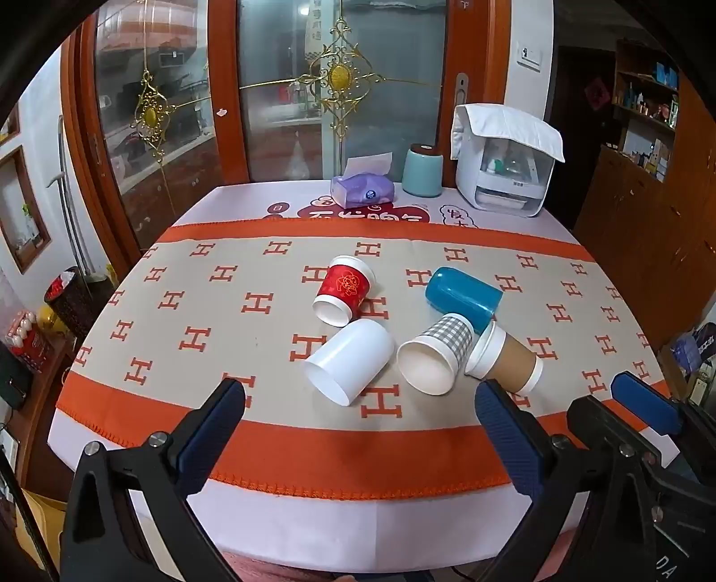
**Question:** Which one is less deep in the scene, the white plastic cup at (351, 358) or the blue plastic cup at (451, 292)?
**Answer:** white plastic cup

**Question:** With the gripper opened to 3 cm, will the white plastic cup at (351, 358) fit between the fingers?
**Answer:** no

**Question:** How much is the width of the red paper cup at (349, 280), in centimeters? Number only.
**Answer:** 5.6

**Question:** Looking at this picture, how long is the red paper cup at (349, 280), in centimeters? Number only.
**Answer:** 9.6

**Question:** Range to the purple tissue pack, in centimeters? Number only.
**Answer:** 60.5

